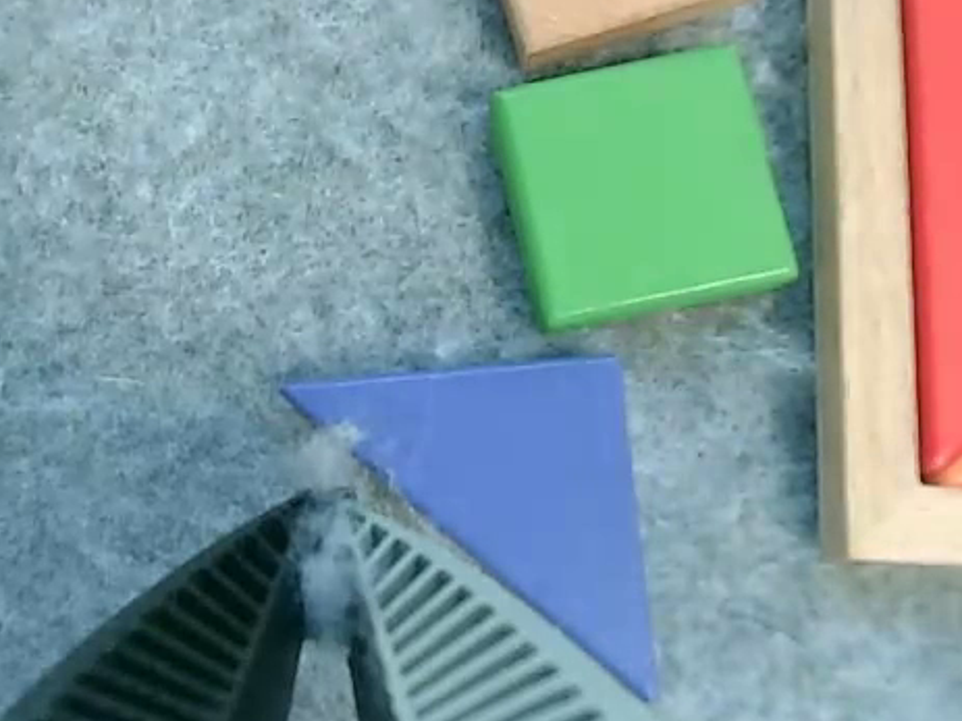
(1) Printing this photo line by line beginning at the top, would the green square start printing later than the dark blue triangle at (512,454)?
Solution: no
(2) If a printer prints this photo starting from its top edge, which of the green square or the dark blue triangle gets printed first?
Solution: the green square
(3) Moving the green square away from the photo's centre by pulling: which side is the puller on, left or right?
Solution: right
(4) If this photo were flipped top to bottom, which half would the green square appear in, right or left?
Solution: right
